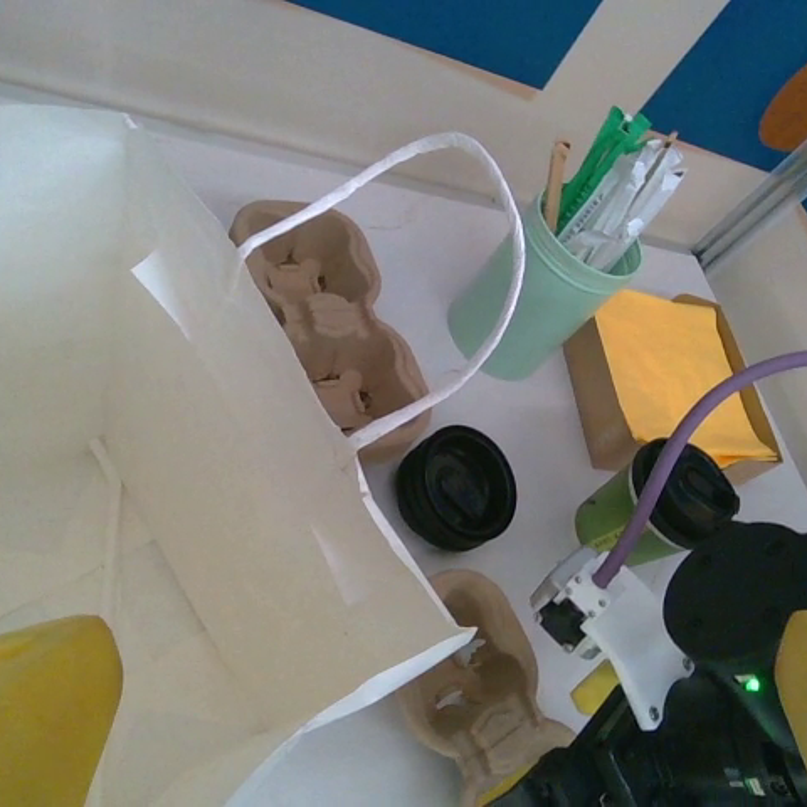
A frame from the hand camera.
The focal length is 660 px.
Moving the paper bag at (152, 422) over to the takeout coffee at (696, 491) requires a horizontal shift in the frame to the right.
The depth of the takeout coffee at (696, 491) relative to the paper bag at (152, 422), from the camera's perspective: farther.
